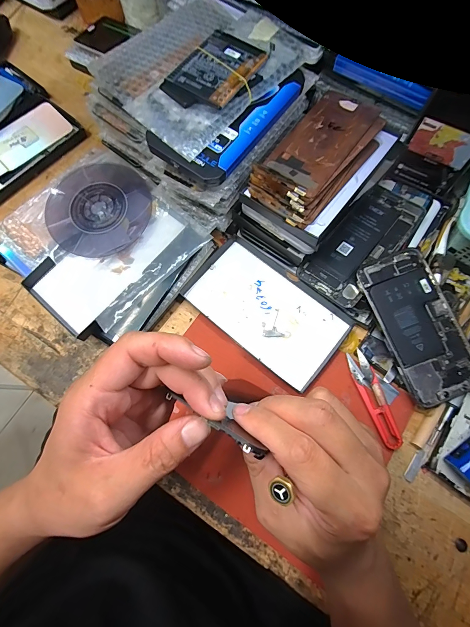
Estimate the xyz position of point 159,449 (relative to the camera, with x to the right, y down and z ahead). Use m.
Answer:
(-0.041, 0.074, 0.167)

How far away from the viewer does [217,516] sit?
11.96 inches

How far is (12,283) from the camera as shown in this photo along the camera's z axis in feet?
1.25

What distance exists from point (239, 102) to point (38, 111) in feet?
1.10

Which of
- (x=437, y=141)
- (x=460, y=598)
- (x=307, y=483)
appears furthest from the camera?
(x=437, y=141)

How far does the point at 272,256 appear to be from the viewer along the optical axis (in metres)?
0.38

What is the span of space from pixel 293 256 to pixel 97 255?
227 mm

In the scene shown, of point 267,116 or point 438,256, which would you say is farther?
point 438,256

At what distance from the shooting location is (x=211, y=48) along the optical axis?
11.45 inches

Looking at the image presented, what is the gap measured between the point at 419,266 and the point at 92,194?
383mm

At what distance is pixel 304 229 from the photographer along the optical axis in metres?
0.30

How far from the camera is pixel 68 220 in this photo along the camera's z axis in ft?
1.17

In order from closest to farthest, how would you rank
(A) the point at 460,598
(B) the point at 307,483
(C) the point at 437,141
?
(B) the point at 307,483, (A) the point at 460,598, (C) the point at 437,141

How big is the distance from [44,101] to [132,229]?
273 millimetres

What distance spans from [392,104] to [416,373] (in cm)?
31.2

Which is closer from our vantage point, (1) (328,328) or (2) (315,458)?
(2) (315,458)

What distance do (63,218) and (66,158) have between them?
132 mm

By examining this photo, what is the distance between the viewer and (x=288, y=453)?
6.43 inches

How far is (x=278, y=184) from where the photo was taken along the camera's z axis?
28.4cm

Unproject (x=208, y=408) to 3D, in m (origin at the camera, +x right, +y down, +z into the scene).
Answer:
(-0.015, 0.053, 0.172)

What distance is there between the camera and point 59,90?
468 mm

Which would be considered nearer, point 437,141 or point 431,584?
point 431,584

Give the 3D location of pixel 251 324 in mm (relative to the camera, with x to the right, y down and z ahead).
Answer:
(19, 13, 358)
